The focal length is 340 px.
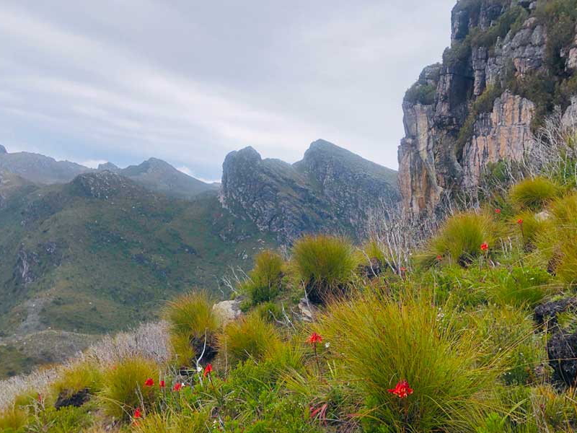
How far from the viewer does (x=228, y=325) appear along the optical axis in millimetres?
4926

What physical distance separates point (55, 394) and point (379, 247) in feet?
20.4

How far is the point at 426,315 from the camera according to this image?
2354mm

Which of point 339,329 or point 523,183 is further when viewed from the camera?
point 523,183

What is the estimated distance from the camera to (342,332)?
2.57 metres

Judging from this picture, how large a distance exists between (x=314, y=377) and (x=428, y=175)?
53.9 meters

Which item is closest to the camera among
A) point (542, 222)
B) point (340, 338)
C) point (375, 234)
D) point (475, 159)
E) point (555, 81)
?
point (340, 338)

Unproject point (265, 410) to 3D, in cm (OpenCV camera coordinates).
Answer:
(-18, 153, 265)

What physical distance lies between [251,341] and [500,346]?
2.92 metres

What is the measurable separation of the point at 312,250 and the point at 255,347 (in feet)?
7.17

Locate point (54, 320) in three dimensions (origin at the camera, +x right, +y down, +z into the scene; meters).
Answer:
(-54.95, 24.35, 79.80)

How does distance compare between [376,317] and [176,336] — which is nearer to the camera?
[376,317]

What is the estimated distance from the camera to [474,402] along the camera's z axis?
6.11 feet

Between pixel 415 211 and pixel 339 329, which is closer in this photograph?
pixel 339 329

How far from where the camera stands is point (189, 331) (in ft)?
19.5

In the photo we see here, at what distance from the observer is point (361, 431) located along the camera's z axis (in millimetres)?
2171

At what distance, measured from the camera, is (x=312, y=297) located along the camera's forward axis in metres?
6.17

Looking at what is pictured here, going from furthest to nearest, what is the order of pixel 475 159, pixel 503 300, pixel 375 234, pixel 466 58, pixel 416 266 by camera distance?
1. pixel 466 58
2. pixel 475 159
3. pixel 375 234
4. pixel 416 266
5. pixel 503 300

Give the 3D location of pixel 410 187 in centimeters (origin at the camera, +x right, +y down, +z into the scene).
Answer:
(2017, -480, 5490)

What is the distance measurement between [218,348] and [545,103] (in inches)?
1457

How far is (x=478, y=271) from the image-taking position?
4080 millimetres

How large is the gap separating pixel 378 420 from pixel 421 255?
167 inches

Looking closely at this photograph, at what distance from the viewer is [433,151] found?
163ft
